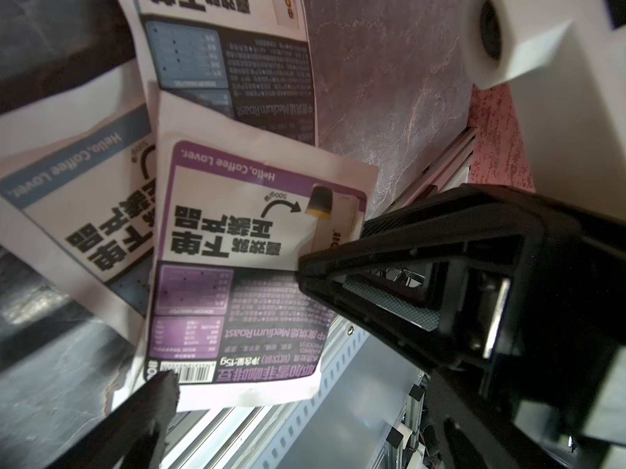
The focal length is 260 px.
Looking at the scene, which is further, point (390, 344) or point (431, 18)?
point (431, 18)

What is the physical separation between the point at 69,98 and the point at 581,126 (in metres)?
0.158

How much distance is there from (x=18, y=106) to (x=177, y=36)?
0.054 m

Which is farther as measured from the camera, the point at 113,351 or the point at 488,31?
the point at 113,351

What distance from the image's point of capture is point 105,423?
0.219ft

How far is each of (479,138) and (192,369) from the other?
589 mm

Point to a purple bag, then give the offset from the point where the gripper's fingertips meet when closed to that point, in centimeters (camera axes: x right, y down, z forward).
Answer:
(234, 264), offset (-2.8, -3.8, 1.0)

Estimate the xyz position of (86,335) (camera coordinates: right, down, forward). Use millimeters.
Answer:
(-96, 40, 108)

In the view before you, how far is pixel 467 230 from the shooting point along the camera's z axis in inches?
3.39

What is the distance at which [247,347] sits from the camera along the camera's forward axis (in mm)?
119

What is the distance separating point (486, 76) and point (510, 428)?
0.339 ft

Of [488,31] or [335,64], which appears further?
[335,64]

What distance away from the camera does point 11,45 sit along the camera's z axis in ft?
0.245

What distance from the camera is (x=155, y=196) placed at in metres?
0.099

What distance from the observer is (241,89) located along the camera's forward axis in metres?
0.109

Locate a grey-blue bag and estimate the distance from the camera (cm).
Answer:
[71,194], 8.2 cm

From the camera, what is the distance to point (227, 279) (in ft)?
0.347

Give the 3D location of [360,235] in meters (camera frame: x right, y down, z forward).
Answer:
(0.022, 0.000, 0.123)

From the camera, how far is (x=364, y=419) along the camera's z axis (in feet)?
1.397
